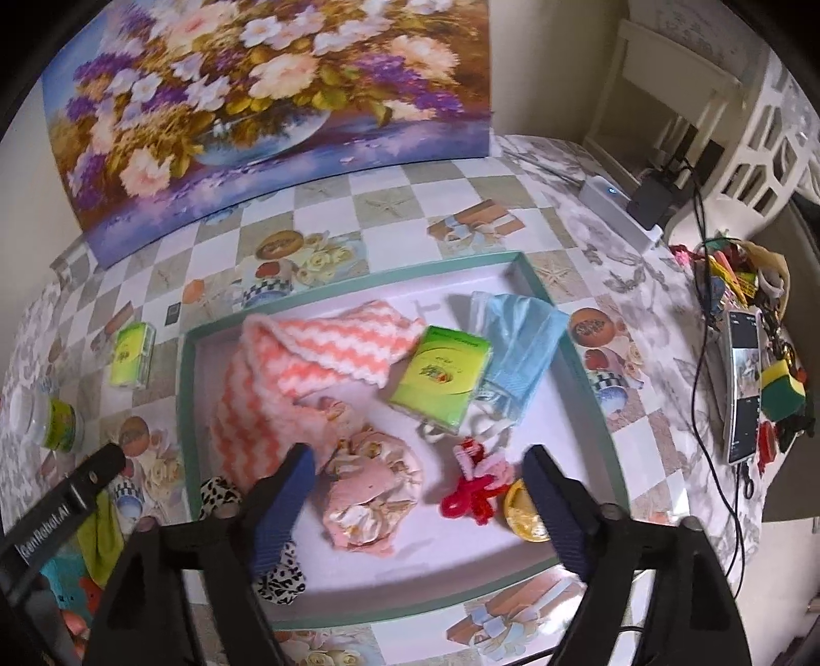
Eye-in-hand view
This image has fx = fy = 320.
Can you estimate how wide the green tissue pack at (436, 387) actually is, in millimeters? Roughly 48 mm.
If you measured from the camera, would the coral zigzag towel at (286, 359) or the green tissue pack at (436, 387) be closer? The nearer one is the coral zigzag towel.
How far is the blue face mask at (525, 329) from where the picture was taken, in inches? That's 8.6 in.
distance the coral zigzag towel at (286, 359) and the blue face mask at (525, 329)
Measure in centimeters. Around 16.3 cm.
